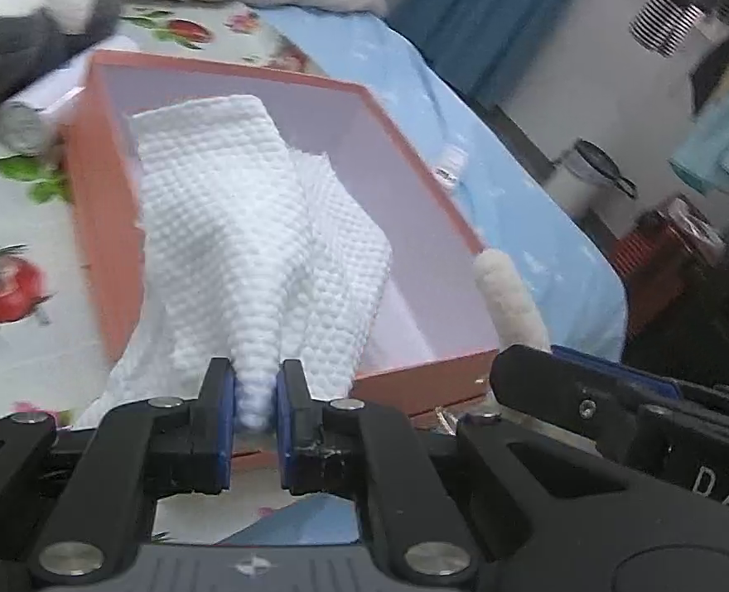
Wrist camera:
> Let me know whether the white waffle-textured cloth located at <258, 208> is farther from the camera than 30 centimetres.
No
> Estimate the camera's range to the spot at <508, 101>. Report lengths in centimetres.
Approximately 262.3 centimetres
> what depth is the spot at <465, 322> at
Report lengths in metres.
Approximately 0.574 metres
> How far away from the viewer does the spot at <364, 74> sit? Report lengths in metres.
Approximately 0.969 metres
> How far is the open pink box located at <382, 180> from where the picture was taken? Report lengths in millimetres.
Approximately 646 millimetres
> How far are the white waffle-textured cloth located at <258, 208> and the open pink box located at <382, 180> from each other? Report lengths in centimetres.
Approximately 48.4 centimetres
